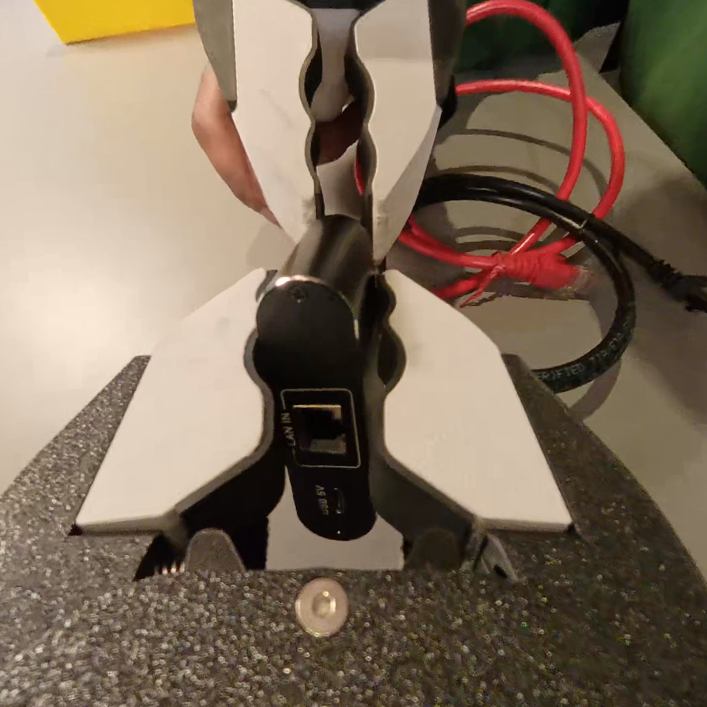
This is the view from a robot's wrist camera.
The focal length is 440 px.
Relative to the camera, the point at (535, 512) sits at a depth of 2.7 in.
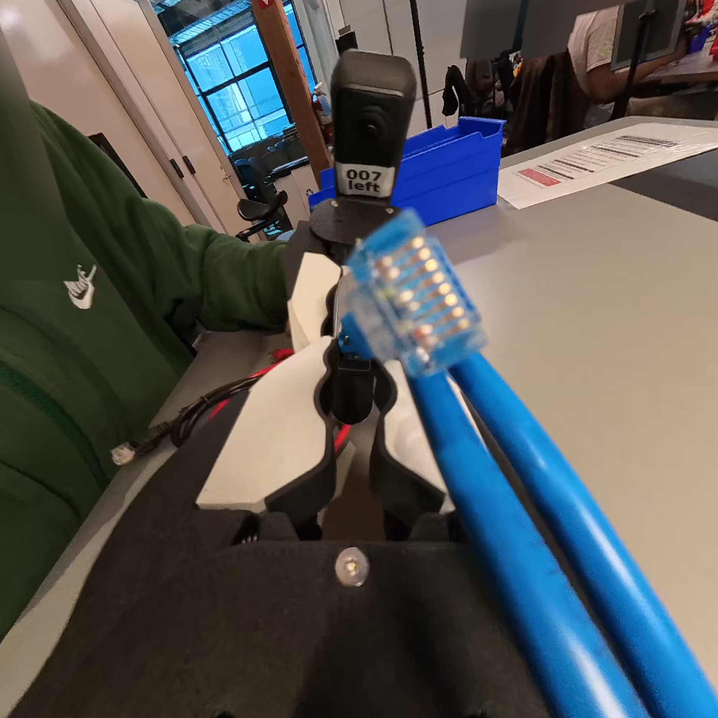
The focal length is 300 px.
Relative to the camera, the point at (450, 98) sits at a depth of 139.8 in.
